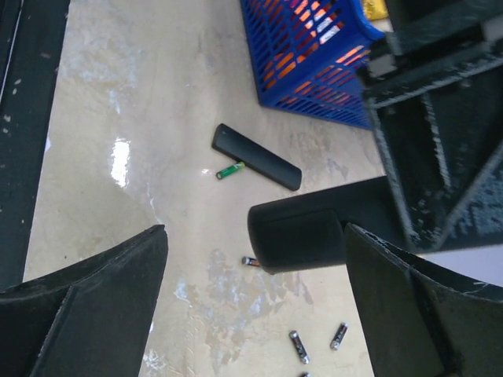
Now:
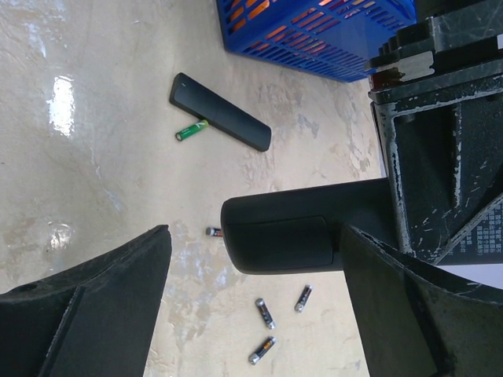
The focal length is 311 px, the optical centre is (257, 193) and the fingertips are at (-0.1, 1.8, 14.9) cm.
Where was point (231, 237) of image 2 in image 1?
[256, 238]
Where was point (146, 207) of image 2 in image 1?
[189, 235]
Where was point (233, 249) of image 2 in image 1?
[257, 250]
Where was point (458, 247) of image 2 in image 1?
[458, 228]
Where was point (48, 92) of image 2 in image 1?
[119, 139]
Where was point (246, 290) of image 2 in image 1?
[280, 321]
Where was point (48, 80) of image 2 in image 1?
[119, 131]
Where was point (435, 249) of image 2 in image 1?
[433, 228]
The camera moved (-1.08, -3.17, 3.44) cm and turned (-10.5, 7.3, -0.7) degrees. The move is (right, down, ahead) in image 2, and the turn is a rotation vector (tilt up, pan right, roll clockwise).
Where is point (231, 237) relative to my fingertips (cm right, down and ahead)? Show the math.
Match in image 1: (256, 238)
Lens distortion: small
With the camera's turn undone = (256, 238) rotated by (10.5, -7.3, 0.7) degrees = (216, 180)
Parallax in y = 180 − 237 = -57 px
Pixels from centre = 180 − 193 = -13 px
Depth = (focal length × move down − pixels from centre × move ahead) / parallax = (311 × (-3.17) − (-13) × 3.44) / (-57) = (-985.87 − (-44.72)) / (-57) = -941.15 / (-57) = 16.5 cm
Right of the camera = (x − centre x) × depth / focal length = (231 − 257) × 16.5 / 311 = -1.4 cm
Down from the camera = (y − centre y) × depth / focal length = (237 − 193) × 16.5 / 311 = 2.3 cm
Offset = (right, down, depth) − fingertips = (-1.4, 2.3, 16.5) − (-0.1, 1.8, 14.9) = (-1.3, 0.5, 1.6) cm
If I closed now, would that point be between the fingertips? maybe
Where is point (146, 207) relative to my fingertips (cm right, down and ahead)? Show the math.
Match in image 1: (189, 235)
Lens distortion: small
With the camera's turn undone = (189, 235) rotated by (10.5, -7.3, 0.7) degrees = (146, 177)
Parallax in y = 177 − 207 = -30 px
Pixels from centre = 177 − 193 = -16 px
Depth = (focal length × move down − pixels from centre × move ahead) / parallax = (311 × (-3.17) − (-16) × 3.44) / (-30) = (-985.87 − (-55.04)) / (-30) = -930.83 / (-30) = 31.0 cm
Right of the camera ≈ -11.2 cm
Down from the camera ≈ 1.5 cm
Offset = (right, down, depth) − fingertips = (-11.2, 1.5, 31.0) − (-0.1, 1.8, 14.9) = (-11.1, -0.3, 16.1) cm
If I closed now, would that point be between the fingertips? no
